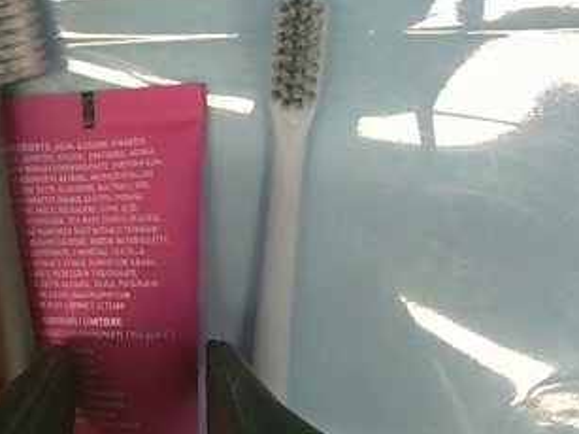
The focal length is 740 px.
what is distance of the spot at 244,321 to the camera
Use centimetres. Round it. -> Approximately 16 cm.
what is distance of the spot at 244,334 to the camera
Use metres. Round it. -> Approximately 0.16 m.
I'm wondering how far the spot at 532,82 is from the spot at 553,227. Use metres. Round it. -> Approximately 0.03 m.
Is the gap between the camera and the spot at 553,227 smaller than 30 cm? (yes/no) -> Yes.
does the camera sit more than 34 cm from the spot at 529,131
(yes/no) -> No.
